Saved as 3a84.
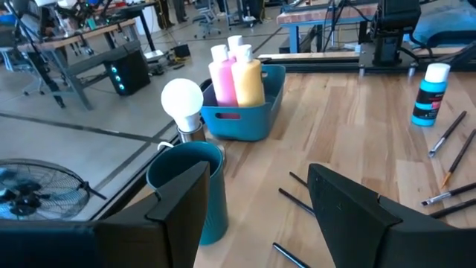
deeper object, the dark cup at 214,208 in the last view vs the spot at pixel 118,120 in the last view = spot at pixel 118,120 in the last view
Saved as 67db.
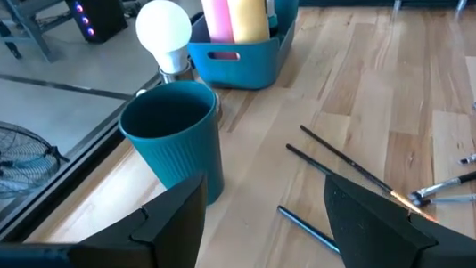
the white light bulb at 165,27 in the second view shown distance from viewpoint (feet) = 1
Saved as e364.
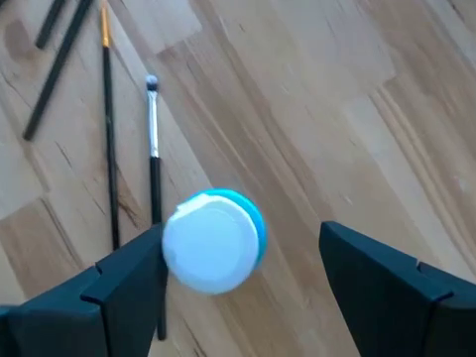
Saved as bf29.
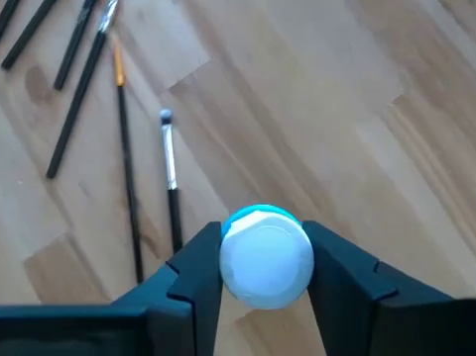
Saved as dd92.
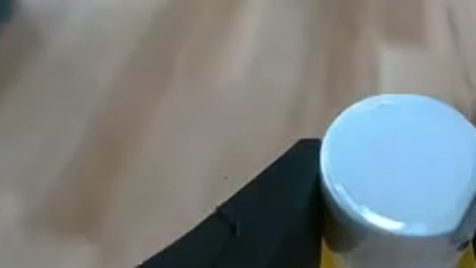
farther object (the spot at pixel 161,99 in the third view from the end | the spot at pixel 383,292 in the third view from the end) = spot at pixel 161,99 in the third view from the end
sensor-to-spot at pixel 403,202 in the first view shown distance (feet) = 1
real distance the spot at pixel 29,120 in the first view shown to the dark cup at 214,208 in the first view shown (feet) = 13
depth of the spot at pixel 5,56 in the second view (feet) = 11
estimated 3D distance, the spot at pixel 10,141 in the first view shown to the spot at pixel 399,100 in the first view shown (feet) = 12
